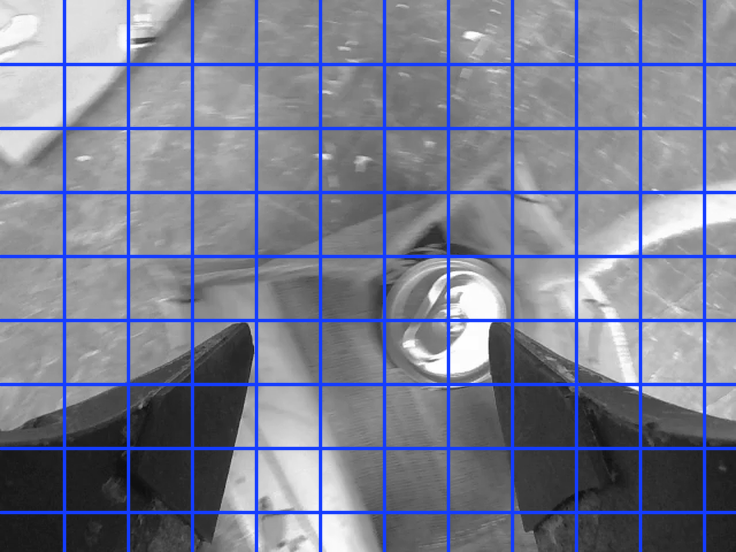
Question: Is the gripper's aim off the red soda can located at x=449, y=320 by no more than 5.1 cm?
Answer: Yep

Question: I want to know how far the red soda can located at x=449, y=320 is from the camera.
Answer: 18.1 cm

